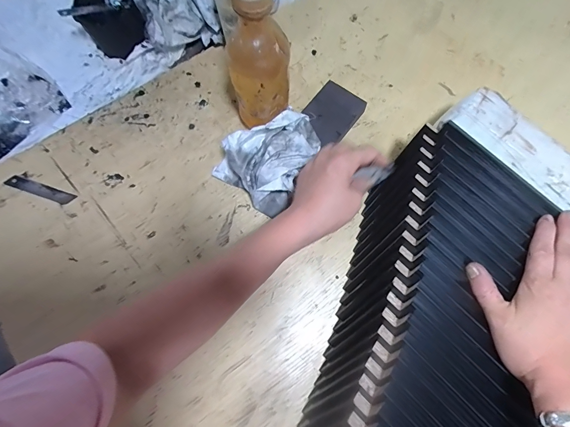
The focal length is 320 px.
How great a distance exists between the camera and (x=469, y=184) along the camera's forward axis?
33.9 cm

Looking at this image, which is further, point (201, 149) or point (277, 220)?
point (201, 149)

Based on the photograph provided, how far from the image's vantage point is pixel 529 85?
499 millimetres

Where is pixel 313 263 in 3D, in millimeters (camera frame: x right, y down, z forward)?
(39, 67, 431)

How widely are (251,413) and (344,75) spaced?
49.6 cm

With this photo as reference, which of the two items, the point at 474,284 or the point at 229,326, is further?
the point at 229,326

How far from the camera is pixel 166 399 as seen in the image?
1.289ft

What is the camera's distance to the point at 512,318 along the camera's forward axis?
26.9cm

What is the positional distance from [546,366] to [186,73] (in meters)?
0.579

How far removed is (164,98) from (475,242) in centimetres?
47.6

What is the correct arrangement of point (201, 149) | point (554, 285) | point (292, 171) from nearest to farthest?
point (554, 285) < point (292, 171) < point (201, 149)

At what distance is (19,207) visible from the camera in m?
0.478

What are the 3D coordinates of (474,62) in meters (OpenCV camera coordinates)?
(0.316, -0.251, 0.511)

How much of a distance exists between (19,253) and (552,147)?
68.5 centimetres

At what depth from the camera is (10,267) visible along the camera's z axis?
1.478ft

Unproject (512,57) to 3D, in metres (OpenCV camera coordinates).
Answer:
(0.384, -0.264, 0.513)

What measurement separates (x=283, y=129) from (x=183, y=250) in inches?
8.28

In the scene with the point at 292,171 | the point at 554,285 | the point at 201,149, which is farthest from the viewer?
the point at 201,149

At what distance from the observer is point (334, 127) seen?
47.5 cm

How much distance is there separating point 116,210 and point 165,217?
71mm

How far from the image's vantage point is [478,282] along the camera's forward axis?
29.1cm

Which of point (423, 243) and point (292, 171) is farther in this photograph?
point (292, 171)

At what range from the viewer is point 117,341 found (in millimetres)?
271
